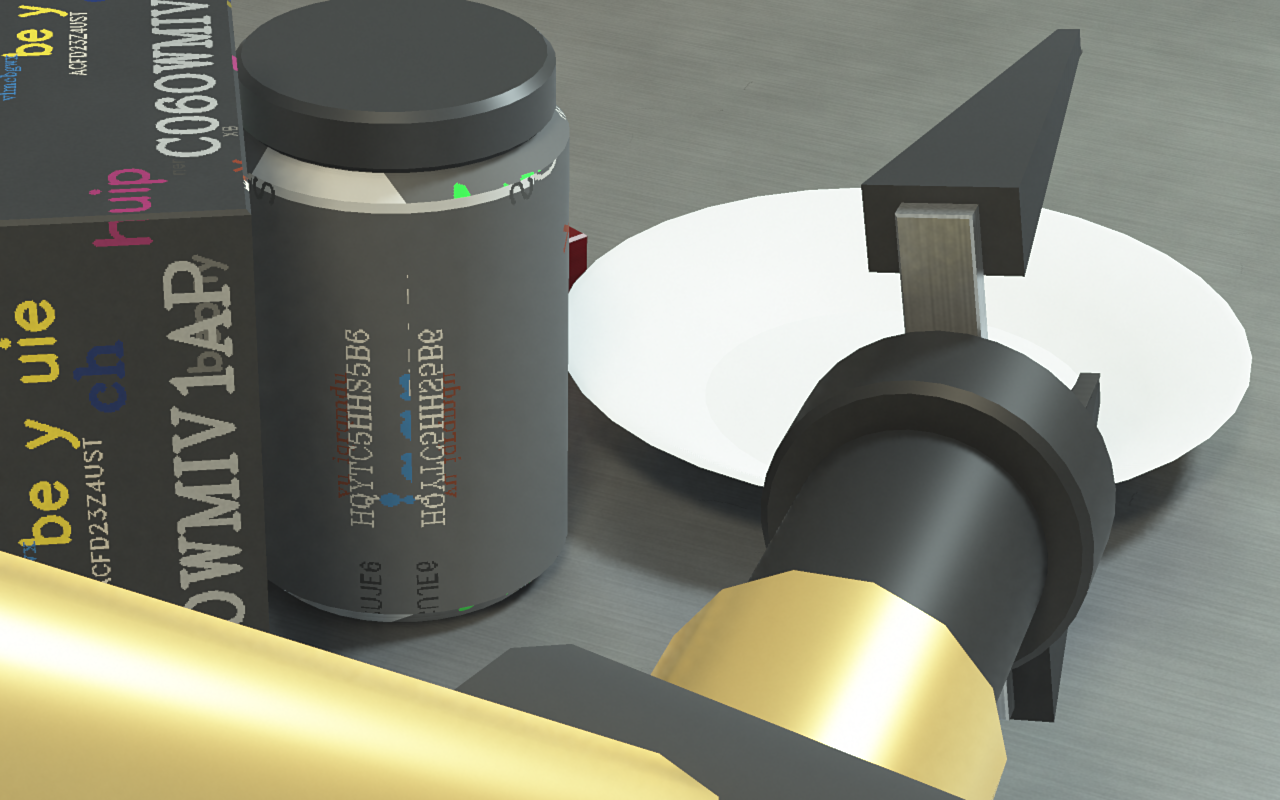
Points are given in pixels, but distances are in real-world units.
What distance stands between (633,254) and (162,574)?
14.30 inches

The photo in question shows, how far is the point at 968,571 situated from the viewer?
56.0cm

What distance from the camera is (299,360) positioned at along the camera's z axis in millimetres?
778

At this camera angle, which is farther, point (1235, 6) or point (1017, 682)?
point (1235, 6)

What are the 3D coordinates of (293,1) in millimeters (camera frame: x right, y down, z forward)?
(-120, -138, 1164)

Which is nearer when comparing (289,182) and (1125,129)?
(289,182)

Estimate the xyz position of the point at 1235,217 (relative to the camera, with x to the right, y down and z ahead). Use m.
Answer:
(0.180, -0.055, 1.021)

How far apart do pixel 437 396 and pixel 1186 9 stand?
18.78 inches

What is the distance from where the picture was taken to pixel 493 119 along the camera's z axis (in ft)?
2.481

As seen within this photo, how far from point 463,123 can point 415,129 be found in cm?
1.1

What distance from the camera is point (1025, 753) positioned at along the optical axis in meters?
0.768

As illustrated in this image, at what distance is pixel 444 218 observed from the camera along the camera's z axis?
0.757m

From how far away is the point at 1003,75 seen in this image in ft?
2.214

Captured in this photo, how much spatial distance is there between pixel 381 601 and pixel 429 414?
0.170 feet

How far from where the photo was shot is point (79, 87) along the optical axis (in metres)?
0.608

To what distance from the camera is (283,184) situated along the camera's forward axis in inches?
29.91

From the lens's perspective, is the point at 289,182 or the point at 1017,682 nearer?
the point at 1017,682
